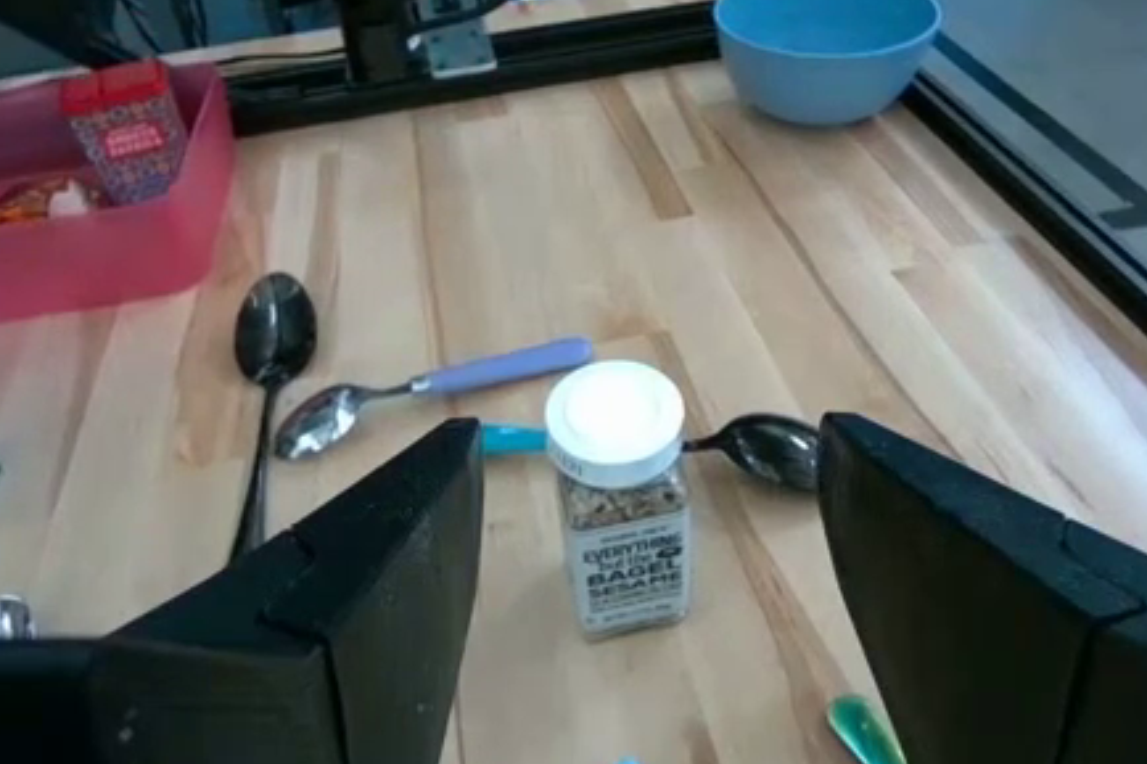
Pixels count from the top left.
I'd like the distance from the camera to the white-capped spice jar. Report lengths in centimeters.
Answer:
about 27.5 cm
Hey, how wide's the white-capped spice jar, in centimeters?
Answer:
about 4.0 cm
